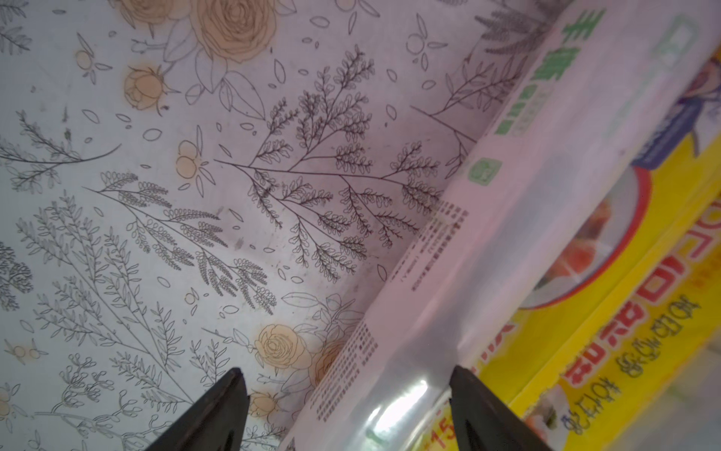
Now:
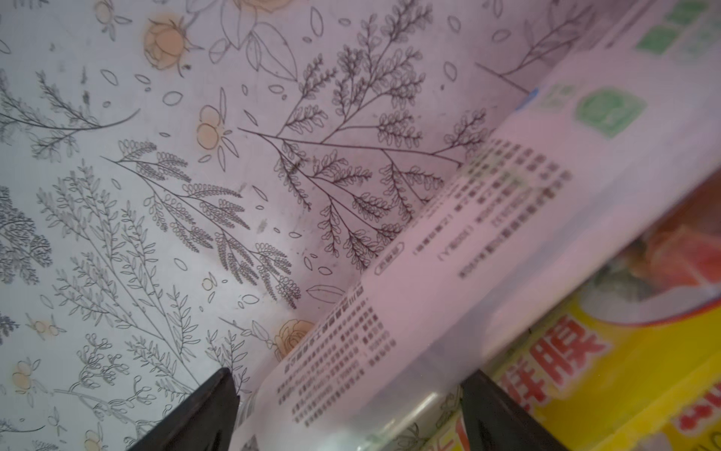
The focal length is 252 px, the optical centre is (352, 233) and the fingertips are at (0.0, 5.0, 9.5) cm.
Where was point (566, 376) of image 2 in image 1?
[489, 352]
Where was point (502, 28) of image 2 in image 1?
[429, 79]
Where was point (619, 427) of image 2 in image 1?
[525, 386]
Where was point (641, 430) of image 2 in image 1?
[541, 386]
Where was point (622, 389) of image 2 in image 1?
[525, 357]
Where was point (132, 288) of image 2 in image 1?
[116, 307]
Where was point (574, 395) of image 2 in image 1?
[494, 365]
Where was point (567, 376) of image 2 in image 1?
[489, 353]
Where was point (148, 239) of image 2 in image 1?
[132, 260]
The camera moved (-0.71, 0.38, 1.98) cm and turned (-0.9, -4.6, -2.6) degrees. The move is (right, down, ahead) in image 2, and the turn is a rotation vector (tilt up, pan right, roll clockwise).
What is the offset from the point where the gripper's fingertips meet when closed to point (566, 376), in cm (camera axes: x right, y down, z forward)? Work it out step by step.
In image 1: (489, 352)
Lens distortion: small
Corrected for the turn = (489, 352) rotated by (0.9, 4.6, 2.6) degrees = (509, 360)
Shift in x = 509 - 566 = -57 px
Pixels from centre = 509 - 352 = 157 px
Depth = (focal length · move right - pixels from centre · move ahead) / shift = (252 · (-0.71) - 157 · 1.98) / (-57) = (-178.92 - 310.86) / (-57) = -489.78 / (-57) = 8.6 cm
Right of the camera ≈ 7.4 cm
Down from the camera ≈ 4.6 cm
Offset = (right, down, depth) - fingertips = (7.4, 4.6, 8.6) - (0.0, 5.0, 9.5) = (7.4, -0.4, -0.9) cm
Would the fingertips close on that exact spot? no
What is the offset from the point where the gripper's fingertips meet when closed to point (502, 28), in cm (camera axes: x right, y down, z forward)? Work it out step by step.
In image 1: (429, 79)
Lens distortion: small
Corrected for the turn = (429, 79) rotated by (0.9, 4.6, 2.6) degrees = (460, 73)
Shift in y = 73 - 28 = 45 px
Pixels from centre = 73 - 233 = -160 px
Depth = (focal length · move down - pixels from centre · move ahead) / shift = (252 · 0.38 - (-160) · 1.98) / 45 = (95.76 - (-316.8)) / 45 = 412.56 / 45 = 9.2 cm
Right of the camera ≈ 5.5 cm
Down from the camera ≈ -7.0 cm
Offset = (right, down, depth) - fingertips = (5.5, -7.0, 9.2) - (0.0, 5.0, 9.5) = (5.5, -12.0, -0.3) cm
Would the fingertips close on that exact spot? no
